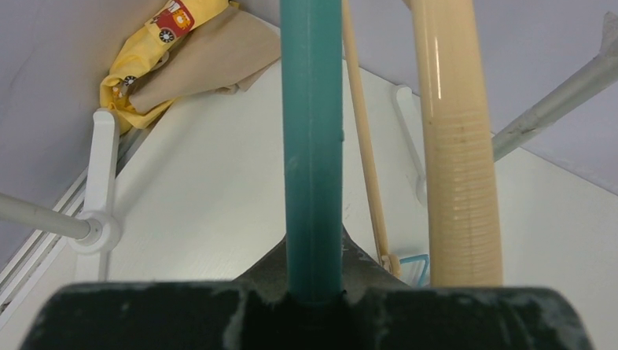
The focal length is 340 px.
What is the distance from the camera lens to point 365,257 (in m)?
0.094

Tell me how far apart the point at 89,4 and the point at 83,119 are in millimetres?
165

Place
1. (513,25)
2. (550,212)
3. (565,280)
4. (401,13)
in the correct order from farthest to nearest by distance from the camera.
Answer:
(550,212)
(565,280)
(401,13)
(513,25)

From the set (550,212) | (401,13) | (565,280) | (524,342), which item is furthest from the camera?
(550,212)

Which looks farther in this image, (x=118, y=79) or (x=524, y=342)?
(x=118, y=79)

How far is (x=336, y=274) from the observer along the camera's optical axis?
71mm

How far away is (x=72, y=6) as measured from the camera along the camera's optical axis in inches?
16.41

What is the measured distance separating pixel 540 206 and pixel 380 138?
0.285 metres

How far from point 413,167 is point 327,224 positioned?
0.508 m

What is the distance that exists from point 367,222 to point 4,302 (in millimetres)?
519

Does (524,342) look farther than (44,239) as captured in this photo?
No

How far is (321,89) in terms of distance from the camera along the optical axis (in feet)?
0.205

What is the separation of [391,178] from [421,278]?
15.8 centimetres

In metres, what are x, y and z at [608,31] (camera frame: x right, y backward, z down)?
(0.197, -0.215, -0.094)

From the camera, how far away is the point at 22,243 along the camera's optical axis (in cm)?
51.0

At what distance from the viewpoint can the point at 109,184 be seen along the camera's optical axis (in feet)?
1.624

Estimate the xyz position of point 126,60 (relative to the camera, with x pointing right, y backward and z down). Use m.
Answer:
(-0.255, -0.485, -0.161)

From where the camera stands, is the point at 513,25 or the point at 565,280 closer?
the point at 513,25

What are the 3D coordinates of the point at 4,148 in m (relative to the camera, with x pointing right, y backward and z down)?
(-0.370, -0.426, -0.032)

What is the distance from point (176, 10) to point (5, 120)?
0.253 m

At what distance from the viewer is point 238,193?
1.698 feet

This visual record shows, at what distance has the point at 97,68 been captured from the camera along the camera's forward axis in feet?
1.618

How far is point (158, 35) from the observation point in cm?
48.5
